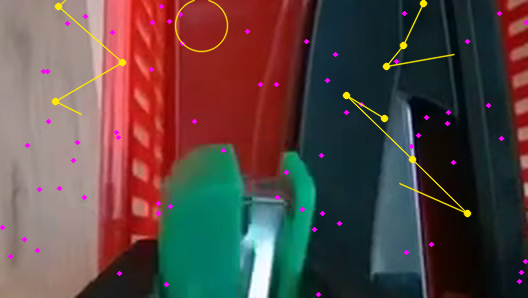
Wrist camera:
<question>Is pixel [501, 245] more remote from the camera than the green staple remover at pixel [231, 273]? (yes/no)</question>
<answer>Yes.</answer>
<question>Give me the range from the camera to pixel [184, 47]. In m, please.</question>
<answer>About 0.167 m.</answer>
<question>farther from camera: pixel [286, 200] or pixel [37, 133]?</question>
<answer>It's pixel [37, 133].</answer>
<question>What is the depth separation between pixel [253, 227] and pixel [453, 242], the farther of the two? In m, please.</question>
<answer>My estimate is 0.063 m.</answer>
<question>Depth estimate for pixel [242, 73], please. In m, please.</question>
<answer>That's 0.169 m.</answer>
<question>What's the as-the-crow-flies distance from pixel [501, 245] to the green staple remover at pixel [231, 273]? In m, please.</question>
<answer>It's about 0.081 m.</answer>
